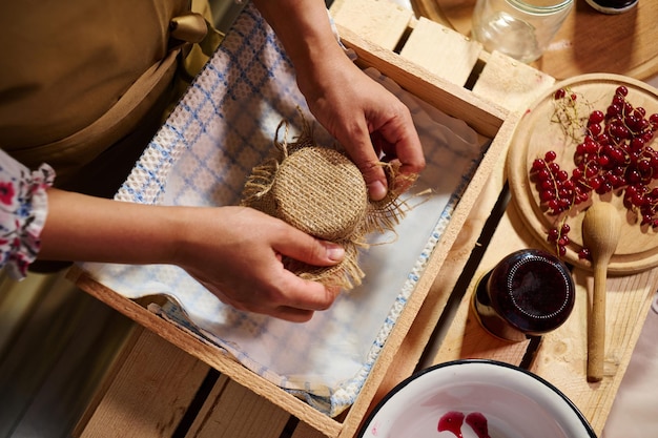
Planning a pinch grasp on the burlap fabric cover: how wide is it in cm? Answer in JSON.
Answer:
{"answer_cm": 15.2}
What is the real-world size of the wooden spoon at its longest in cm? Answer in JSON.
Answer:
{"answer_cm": 18.4}
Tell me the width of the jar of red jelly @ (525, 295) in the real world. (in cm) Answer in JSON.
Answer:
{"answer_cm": 8.2}
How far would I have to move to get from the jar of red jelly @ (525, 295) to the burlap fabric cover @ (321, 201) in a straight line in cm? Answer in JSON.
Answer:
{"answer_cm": 22.0}
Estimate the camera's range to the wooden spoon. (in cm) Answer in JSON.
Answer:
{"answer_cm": 90.4}
